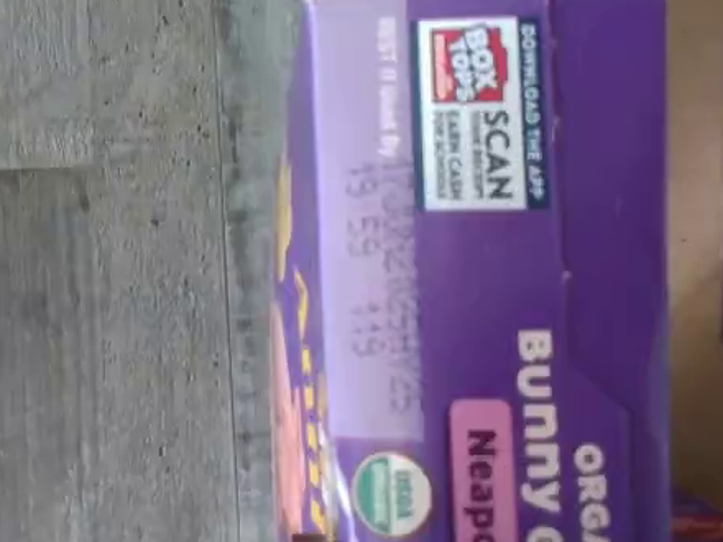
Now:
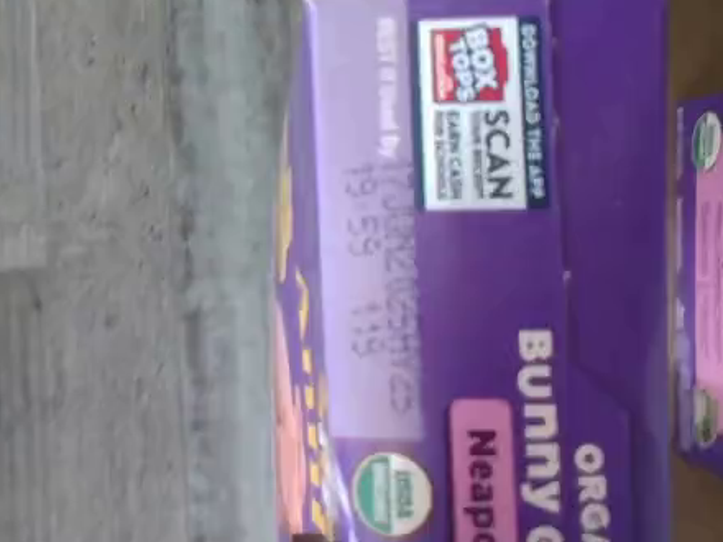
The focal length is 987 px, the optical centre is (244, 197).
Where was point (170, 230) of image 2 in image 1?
[217, 129]
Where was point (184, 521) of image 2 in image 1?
[230, 417]
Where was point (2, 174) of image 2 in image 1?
[47, 69]
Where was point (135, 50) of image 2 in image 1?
out of view
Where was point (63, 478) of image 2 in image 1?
[111, 376]
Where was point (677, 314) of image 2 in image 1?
out of view
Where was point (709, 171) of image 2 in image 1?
out of view
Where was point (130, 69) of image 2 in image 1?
out of view
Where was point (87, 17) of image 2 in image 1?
out of view
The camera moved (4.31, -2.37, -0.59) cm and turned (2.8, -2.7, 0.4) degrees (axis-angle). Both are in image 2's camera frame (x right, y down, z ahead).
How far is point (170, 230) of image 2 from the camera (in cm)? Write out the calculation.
In image 1: (217, 129)
Lens distortion: small
Without the rotation = (217, 129) rotated by (-2.8, 2.7, -0.4) degrees = (263, 177)
Disparity in x = 263 - 170 = 93 px
Pixels from centre = 263 - 244 = 19 px
Depth = (focal length × move right - pixels from centre × move ahead) / disparity = (987 × 4.31 - 19 × (-0.59)) / 93 = (4253.97 - (-11.21)) / 93 = 4265.18 / 93 = 45.9 cm
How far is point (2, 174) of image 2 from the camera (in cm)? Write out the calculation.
In image 1: (47, 69)
Lens distortion: small
Without the rotation = (47, 69) rotated by (-2.8, 2.7, -0.4) degrees = (95, 120)
Disparity in x = 95 - 2 = 93 px
Pixels from centre = 95 - 244 = -149 px
Depth = (focal length × move right - pixels from centre × move ahead) / disparity = (987 × 4.31 - (-149) × (-0.59)) / 93 = (4253.97 - 87.91) / 93 = 4166.06 / 93 = 44.8 cm
